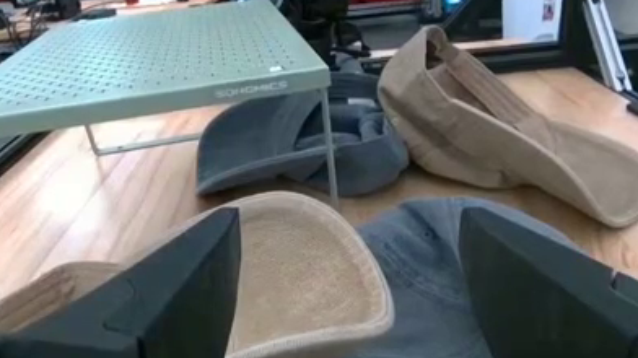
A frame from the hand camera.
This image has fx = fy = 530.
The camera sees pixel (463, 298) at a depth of 30 cm.
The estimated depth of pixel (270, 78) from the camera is 32 cm.
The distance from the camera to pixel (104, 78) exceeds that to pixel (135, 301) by 27 cm.
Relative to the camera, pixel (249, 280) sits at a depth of 25 cm.
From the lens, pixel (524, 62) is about 75 cm away.
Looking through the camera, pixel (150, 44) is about 43 cm away.
